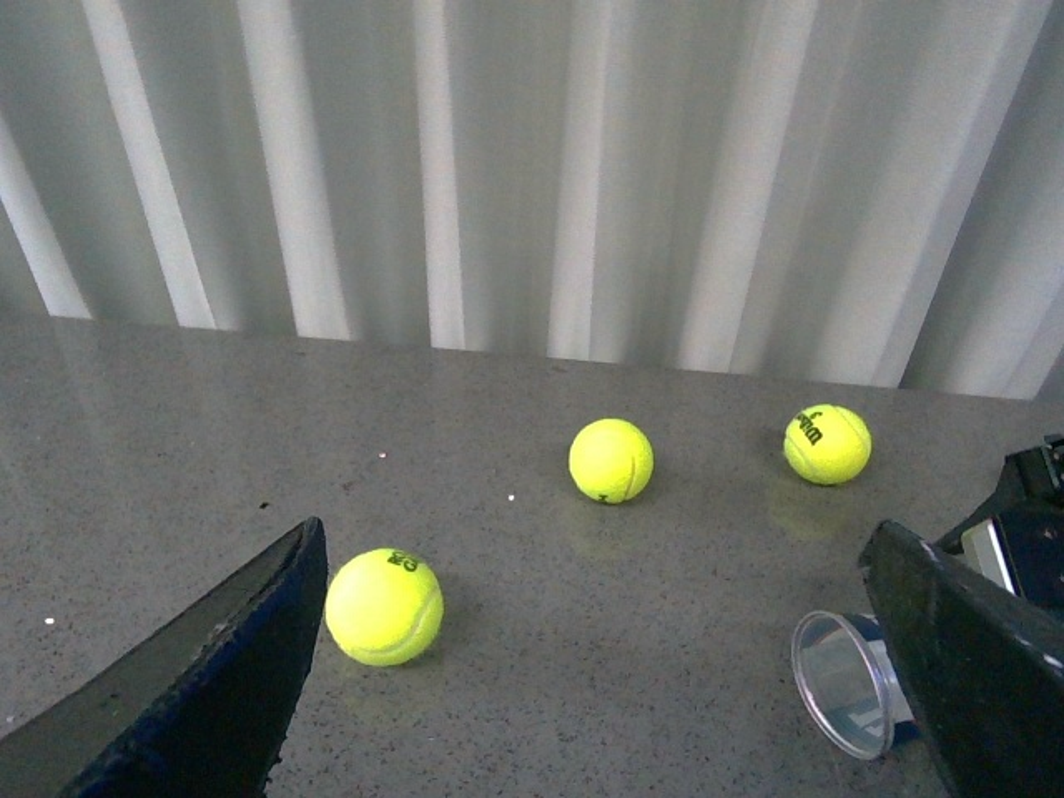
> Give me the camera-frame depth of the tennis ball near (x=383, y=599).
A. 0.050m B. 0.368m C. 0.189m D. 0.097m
B.
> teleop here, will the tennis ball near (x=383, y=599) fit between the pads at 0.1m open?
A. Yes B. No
A.
